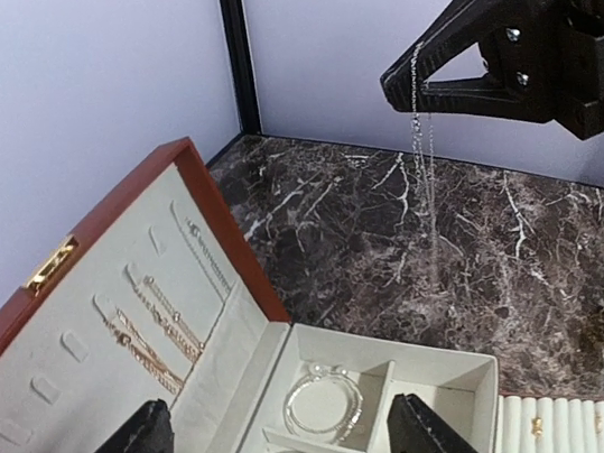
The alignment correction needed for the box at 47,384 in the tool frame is 105mm to the left and 41mm down.
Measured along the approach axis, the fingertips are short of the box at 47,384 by 36mm.
